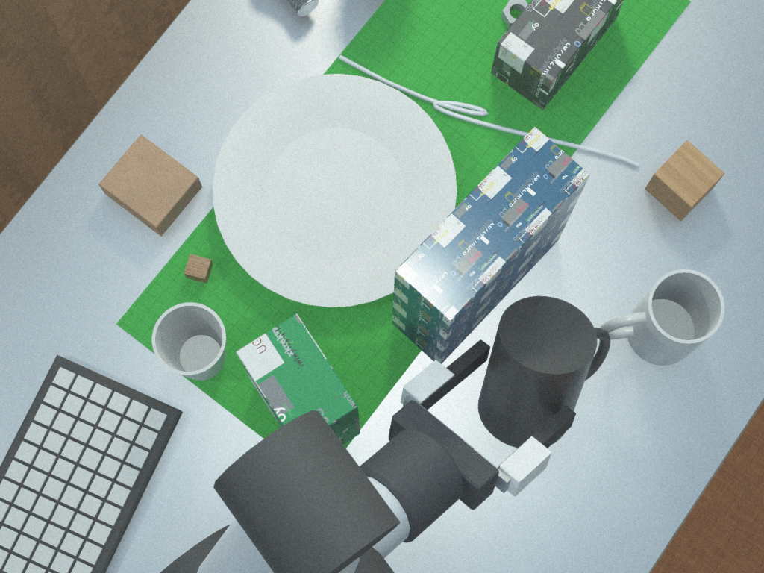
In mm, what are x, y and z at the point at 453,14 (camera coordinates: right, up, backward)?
(72, 274, -1374)

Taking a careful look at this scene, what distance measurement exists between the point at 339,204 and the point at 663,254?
0.32 m

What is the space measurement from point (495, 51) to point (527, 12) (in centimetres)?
4.7

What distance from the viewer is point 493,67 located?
134.2cm

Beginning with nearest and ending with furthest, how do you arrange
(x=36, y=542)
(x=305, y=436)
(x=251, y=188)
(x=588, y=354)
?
(x=305, y=436)
(x=588, y=354)
(x=36, y=542)
(x=251, y=188)

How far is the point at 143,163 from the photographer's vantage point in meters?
1.30

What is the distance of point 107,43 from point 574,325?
2.956 ft

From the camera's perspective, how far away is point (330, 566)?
820 millimetres

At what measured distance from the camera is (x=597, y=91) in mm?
1355

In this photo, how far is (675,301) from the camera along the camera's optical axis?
1298 mm

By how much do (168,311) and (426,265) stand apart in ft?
0.83

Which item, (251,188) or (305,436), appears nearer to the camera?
(305,436)

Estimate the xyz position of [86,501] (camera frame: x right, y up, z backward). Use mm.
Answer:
(-270, -196, -1244)

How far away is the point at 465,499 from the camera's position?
112.3 cm

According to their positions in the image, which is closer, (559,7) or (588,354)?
(588,354)

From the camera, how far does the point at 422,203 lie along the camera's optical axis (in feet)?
4.32

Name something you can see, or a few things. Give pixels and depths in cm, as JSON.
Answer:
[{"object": "box", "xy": [486, 245], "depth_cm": 110.5}]

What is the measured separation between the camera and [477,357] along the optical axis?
119.7 cm
